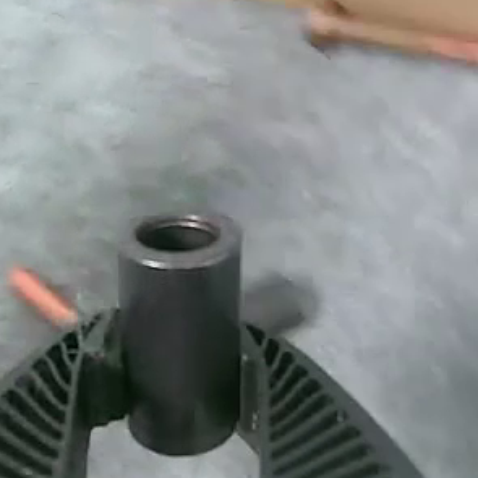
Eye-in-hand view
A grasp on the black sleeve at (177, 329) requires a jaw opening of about 0.018 m.
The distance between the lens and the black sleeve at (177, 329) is 0.101 m.
